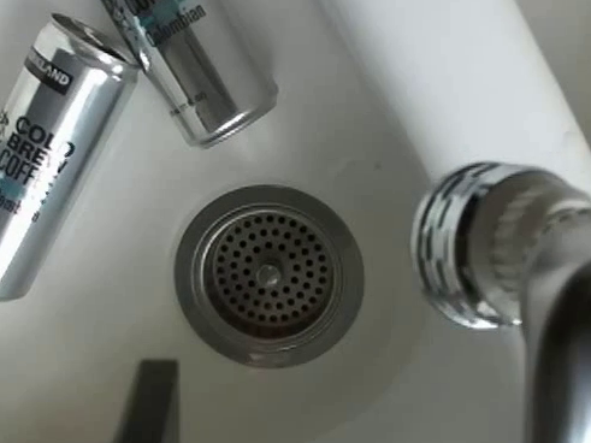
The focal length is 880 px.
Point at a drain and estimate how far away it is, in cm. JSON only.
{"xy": [267, 258], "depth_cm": 53.6}
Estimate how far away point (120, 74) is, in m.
0.46
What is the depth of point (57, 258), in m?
0.54
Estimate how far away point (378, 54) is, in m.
0.30
